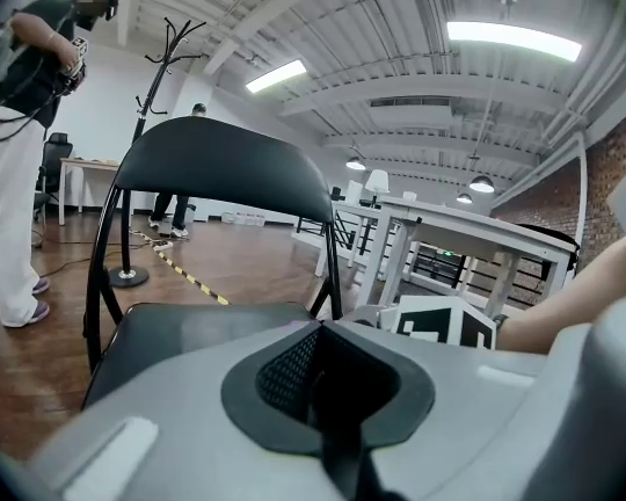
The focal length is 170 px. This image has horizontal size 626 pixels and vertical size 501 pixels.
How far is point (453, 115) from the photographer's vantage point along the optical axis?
1.90 m

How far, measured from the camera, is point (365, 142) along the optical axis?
3.80 metres

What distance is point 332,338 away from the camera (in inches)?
3.74

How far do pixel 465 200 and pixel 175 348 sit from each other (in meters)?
5.98

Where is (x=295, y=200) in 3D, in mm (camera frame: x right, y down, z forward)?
(-39, -109, 366)

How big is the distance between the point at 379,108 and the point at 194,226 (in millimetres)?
3703

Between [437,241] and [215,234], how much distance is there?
253.4 cm

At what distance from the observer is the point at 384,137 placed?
355.2cm

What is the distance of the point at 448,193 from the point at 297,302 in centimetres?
530.5

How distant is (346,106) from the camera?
2.86 meters

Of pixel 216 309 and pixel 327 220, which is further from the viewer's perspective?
pixel 327 220

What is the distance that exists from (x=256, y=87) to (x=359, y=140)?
2.83 meters

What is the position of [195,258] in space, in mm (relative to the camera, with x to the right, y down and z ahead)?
(-1067, 81, 1423)

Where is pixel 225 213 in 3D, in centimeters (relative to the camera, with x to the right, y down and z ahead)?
(-178.0, -72.5, 328.8)

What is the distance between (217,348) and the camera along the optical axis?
2.89 inches

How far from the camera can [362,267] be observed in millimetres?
2382

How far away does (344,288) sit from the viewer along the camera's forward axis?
5.212 ft

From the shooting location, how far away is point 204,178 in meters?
0.27

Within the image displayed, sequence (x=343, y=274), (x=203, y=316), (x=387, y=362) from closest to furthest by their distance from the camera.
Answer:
(x=387, y=362)
(x=203, y=316)
(x=343, y=274)

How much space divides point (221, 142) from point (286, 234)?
10.489 feet

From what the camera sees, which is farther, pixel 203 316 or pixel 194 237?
pixel 194 237

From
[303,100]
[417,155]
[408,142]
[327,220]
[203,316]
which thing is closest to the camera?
[203,316]
